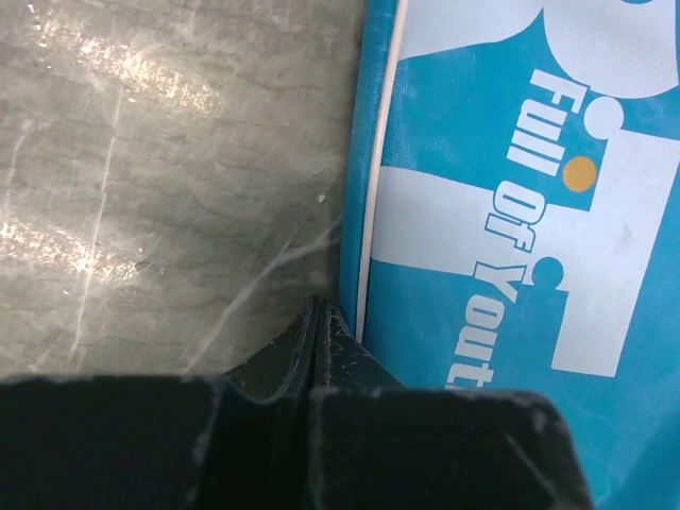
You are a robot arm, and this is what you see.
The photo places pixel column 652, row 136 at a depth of 0.138 meters.
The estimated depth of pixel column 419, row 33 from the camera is 0.128 meters.
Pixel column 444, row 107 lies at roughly 0.131 meters from the camera.
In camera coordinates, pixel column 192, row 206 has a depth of 0.132 meters.
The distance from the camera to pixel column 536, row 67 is 0.132 meters.
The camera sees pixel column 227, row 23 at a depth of 0.124 meters.
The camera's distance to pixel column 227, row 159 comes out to 0.133 meters.
